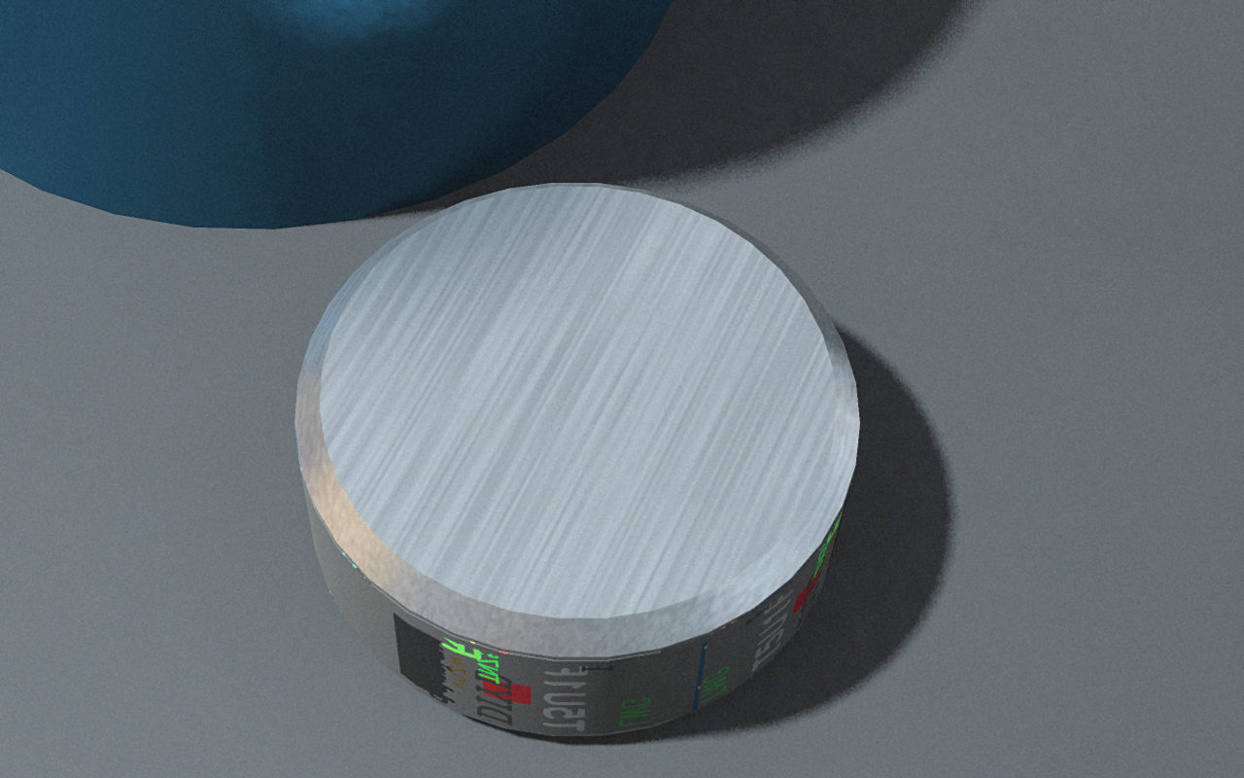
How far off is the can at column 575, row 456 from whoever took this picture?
29.5 centimetres

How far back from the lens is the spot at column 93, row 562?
32.2 centimetres

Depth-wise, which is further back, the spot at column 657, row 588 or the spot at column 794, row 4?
The spot at column 794, row 4

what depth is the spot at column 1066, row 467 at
33.9 centimetres

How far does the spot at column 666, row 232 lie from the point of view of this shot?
31.9 centimetres

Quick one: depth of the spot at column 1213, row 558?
33.0 centimetres

